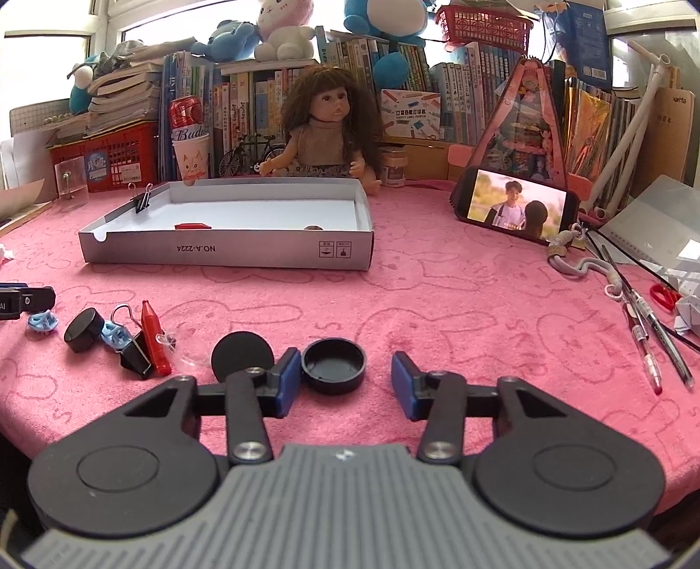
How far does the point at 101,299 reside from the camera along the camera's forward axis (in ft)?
0.711

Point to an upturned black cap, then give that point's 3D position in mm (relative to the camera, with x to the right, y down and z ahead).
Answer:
(333, 366), at (-6, 42, 155)

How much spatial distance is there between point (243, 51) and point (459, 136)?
0.520 metres

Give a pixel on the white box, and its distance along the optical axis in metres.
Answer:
(228, 254), 0.266 metres

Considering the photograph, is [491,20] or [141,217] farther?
[491,20]

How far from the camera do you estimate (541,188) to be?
14.34 inches

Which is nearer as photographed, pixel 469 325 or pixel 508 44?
pixel 469 325

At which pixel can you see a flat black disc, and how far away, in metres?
(241,357), 0.147 metres

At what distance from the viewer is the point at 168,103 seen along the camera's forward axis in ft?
1.830

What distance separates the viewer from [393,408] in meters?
0.151

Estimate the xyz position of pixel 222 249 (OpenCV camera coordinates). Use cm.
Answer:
(-10.5, -2.5, 26.4)

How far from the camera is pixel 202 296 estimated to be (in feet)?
0.761

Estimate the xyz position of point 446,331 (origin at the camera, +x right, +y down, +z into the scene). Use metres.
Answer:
(0.066, 0.035, 0.207)

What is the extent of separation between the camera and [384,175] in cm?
56.6

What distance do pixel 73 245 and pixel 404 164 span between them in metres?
0.550

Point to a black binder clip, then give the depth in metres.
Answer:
(136, 359), 0.154 metres

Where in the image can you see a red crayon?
[193,226]

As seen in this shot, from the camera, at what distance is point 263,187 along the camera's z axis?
46.1 cm

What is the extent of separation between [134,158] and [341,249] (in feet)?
2.056

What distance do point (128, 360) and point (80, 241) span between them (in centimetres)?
20.2

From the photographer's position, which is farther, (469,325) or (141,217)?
(141,217)

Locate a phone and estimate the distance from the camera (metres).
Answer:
[519, 210], 0.380 metres

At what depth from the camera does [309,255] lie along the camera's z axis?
0.269 meters
